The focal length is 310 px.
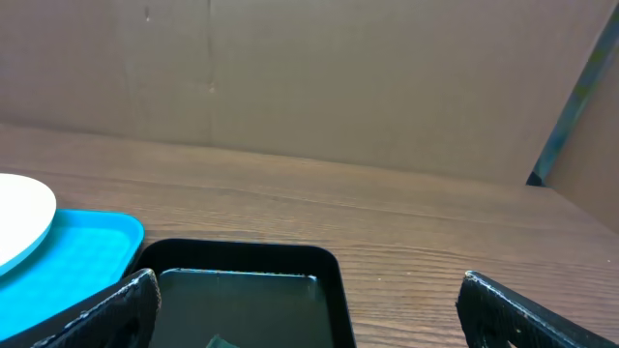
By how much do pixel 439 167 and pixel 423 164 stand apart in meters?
0.036

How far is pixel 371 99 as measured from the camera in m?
0.579

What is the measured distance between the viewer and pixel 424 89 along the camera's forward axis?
1.870 feet

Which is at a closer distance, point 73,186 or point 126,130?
point 73,186

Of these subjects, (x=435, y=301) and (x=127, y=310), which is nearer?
(x=127, y=310)

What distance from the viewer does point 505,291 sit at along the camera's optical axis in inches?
3.03

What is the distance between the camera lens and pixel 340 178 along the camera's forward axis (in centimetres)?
57.8

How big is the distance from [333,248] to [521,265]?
0.253 metres

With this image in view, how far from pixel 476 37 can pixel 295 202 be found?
41.5 centimetres

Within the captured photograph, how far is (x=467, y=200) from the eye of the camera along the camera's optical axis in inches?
22.13

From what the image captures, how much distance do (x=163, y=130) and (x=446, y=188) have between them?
21.89 inches

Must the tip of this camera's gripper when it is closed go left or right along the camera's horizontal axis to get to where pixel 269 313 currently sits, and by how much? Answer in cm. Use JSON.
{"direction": "left", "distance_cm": 3.4}

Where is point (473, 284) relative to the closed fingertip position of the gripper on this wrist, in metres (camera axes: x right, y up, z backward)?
(0.047, 0.004, 0.008)

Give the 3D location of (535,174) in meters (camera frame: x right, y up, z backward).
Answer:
(0.477, -0.004, -0.648)

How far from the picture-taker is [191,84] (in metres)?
0.569

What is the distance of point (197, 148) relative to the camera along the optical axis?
0.612m

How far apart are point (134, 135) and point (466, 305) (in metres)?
0.660

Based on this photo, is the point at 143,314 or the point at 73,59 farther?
the point at 73,59

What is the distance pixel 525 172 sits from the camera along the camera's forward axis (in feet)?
2.111

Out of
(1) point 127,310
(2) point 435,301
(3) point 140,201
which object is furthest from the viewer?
(3) point 140,201

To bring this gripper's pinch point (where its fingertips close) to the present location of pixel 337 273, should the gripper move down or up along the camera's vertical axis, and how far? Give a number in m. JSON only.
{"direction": "down", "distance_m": 0.062}

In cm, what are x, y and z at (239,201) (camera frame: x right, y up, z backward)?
(-9.9, -4.3, -46.4)

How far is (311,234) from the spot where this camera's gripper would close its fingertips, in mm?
325

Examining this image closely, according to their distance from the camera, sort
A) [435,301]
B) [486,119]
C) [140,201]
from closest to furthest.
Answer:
[435,301]
[140,201]
[486,119]

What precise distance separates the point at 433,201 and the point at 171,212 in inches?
16.49

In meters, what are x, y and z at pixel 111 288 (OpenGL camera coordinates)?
(-0.048, -0.029, -0.077)

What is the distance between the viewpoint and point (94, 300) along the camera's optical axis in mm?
71
